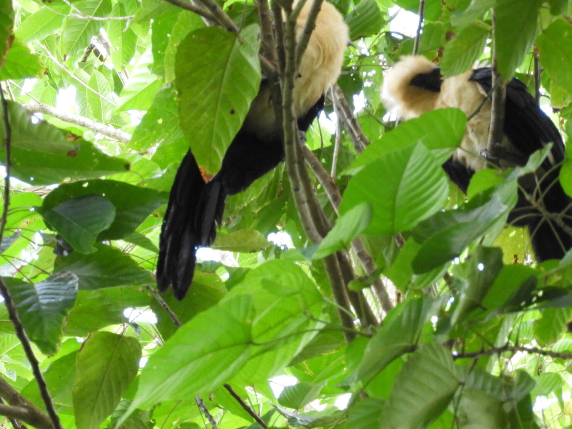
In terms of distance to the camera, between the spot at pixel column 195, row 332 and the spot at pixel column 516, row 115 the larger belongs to the spot at pixel column 516, row 115.
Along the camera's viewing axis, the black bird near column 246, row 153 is fifty-nine inches out.
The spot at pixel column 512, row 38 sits thirty-five inches from the camera.
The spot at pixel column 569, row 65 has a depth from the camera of thirty-nine inches.
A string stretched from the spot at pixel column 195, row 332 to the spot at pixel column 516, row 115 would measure thirty inches.
